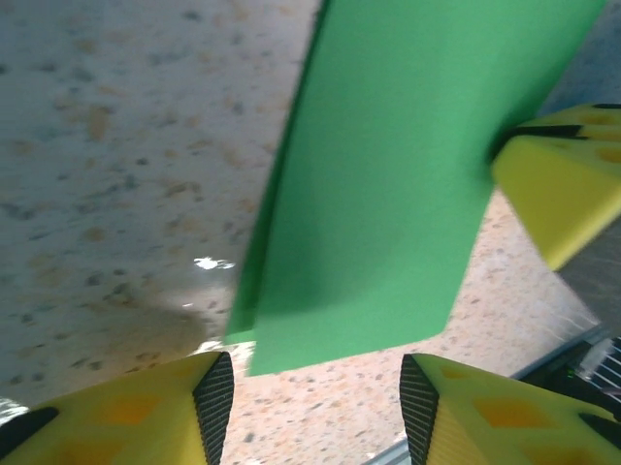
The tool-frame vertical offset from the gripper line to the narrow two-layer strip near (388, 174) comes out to 39 millimetres up.
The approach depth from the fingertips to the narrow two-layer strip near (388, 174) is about 35 millimetres.
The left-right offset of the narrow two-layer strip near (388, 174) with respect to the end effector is 20 millimetres to the right.
